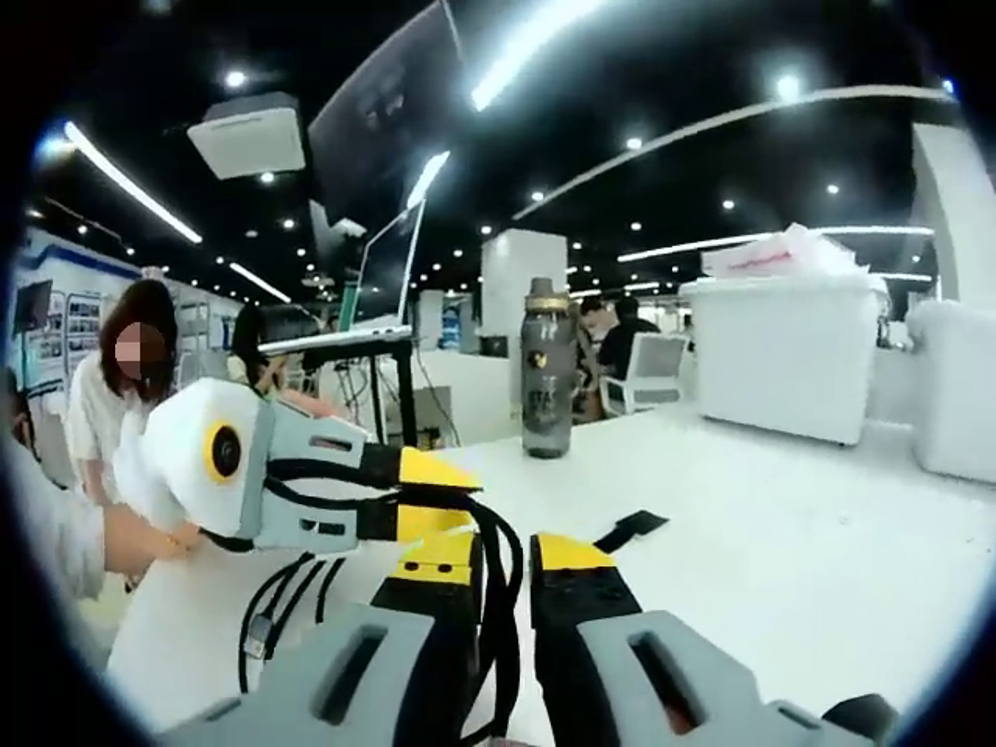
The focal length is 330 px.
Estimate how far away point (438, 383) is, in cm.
202.8
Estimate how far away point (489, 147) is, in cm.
292.5
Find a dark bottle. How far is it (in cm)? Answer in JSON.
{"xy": [548, 333], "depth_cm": 43.6}
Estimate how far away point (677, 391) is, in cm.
224.2
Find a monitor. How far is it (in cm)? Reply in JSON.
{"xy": [382, 291], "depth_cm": 61.7}
